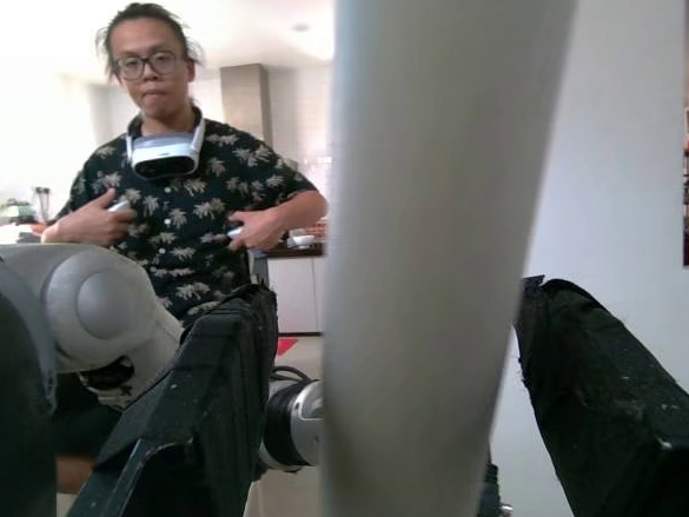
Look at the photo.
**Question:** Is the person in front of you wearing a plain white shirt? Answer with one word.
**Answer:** No

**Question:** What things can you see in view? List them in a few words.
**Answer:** Person, headset, controllers, robot arm parts, black gripper fingers, pale cylinder, kitchen counter

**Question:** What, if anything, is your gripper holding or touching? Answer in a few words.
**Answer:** Nothing clearly; a pale cylinder is between the fingers

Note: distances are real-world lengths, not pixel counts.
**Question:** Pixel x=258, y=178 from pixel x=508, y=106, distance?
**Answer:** 99.2 centimeters

